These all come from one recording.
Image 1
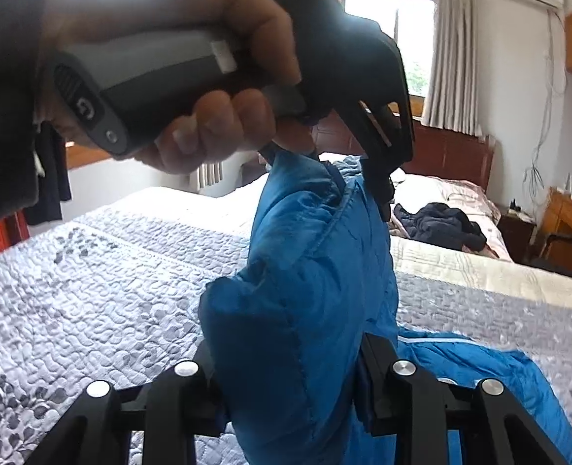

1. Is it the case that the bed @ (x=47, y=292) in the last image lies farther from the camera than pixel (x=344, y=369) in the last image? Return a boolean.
True
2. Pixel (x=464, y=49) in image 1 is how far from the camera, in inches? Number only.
79.1
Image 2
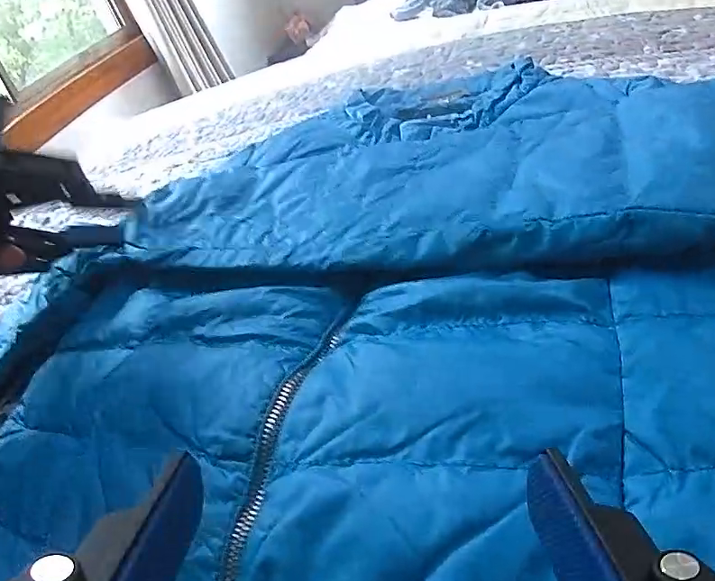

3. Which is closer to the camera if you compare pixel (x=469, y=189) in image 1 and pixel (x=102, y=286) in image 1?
pixel (x=102, y=286) in image 1
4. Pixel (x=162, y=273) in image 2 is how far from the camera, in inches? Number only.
14.2
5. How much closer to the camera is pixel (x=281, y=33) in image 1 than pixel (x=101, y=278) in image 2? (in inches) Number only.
10.5
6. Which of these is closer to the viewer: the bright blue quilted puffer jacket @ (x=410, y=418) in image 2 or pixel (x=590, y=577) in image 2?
pixel (x=590, y=577) in image 2
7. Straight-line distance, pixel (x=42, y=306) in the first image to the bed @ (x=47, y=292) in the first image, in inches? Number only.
1.5
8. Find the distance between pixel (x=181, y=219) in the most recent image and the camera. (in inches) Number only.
15.3
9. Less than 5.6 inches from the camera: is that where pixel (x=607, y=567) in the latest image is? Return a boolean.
True
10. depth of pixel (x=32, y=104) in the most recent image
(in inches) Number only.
65.5
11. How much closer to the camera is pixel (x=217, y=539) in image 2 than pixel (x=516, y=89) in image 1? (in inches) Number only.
70.8
